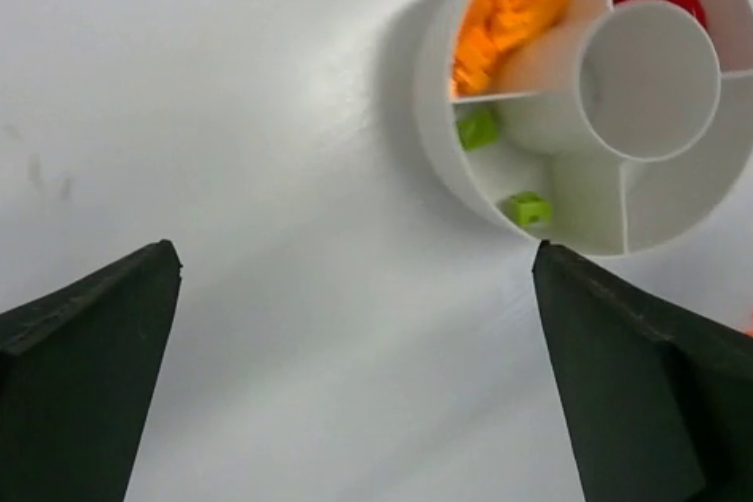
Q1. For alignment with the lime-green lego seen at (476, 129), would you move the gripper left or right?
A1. Right, that's it.

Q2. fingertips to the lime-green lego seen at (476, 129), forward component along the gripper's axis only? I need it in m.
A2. Estimated 0.141 m.

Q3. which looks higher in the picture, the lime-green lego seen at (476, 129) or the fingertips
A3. In the picture, the lime-green lego seen at (476, 129) appears higher than the fingertips.

